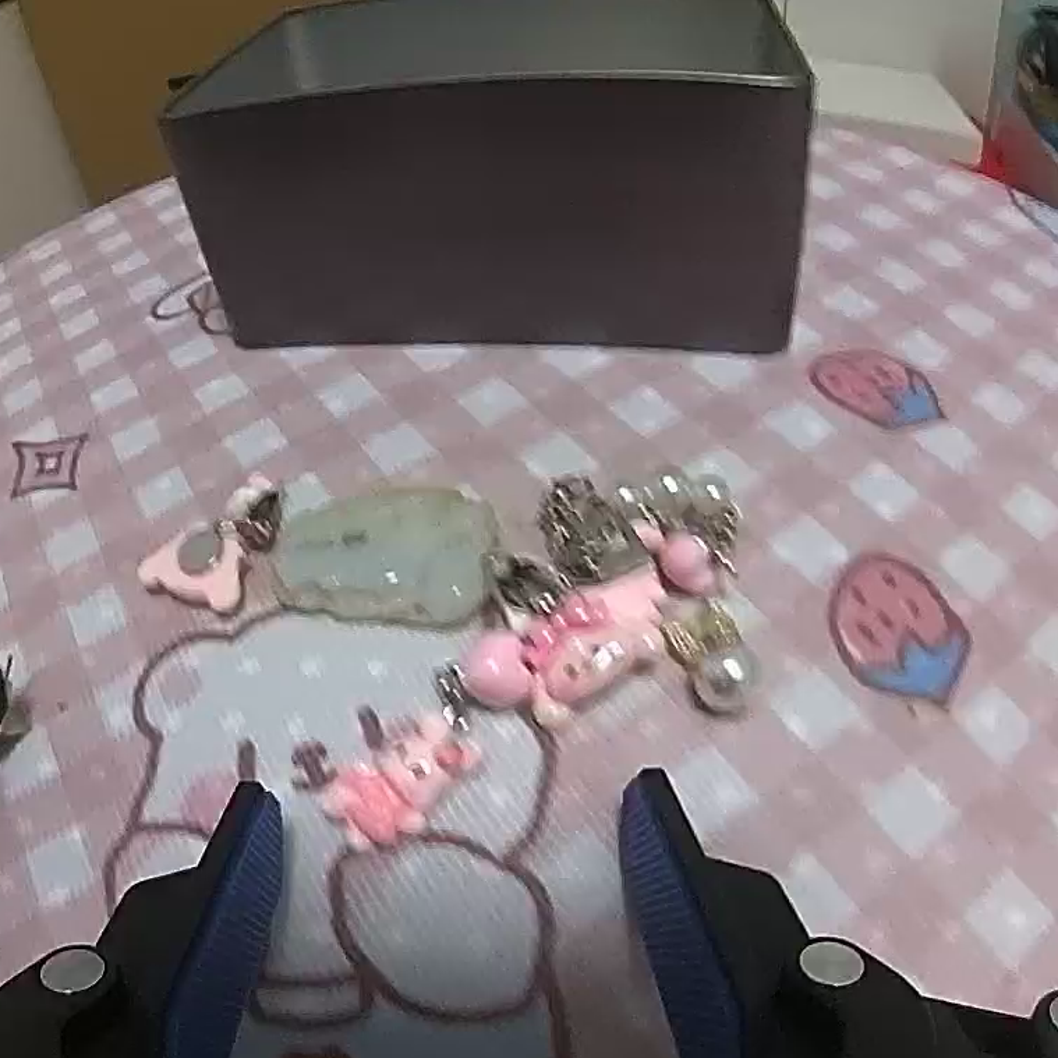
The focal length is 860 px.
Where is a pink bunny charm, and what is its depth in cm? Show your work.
Location: (385, 800)
Edge pixels: (344, 824), (468, 741)
Size in the image = sqrt((468 - 344)^2 + (824 - 741)^2) = 149 px
Physical size: about 2.4 cm
Depth = focal length * physical size / size in the image = 860 * 2.4 / 149 = 13.9 cm
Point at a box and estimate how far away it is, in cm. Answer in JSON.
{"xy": [477, 165], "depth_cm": 16.5}
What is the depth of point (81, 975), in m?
0.075
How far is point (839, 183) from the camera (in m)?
0.239
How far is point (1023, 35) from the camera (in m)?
0.923
